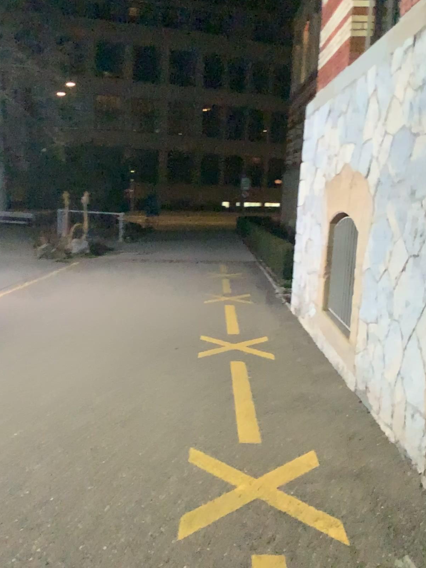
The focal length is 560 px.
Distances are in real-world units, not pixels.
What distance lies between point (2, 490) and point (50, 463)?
355mm

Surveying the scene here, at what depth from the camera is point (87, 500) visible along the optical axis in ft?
9.48

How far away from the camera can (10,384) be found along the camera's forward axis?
15.4 ft

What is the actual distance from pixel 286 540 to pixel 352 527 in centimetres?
36

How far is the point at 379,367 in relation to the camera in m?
4.16

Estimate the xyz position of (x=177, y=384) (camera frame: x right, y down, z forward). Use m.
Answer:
(-0.30, 0.86, 4.80)

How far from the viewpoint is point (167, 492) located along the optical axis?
9.78 feet

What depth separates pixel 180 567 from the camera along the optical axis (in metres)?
2.37

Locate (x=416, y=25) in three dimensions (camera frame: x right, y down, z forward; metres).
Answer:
(1.30, -1.65, 3.62)

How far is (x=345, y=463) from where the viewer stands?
335 centimetres

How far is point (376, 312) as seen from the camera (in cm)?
428

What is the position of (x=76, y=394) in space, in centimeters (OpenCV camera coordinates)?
(-109, 89, 448)

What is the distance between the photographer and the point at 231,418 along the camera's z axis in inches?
160

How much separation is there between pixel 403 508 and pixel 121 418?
2003 millimetres

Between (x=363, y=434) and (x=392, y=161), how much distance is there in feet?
6.16

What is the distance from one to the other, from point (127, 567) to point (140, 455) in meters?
1.07

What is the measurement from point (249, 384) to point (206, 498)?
6.29 feet

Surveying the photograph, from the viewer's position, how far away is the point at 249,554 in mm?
2474
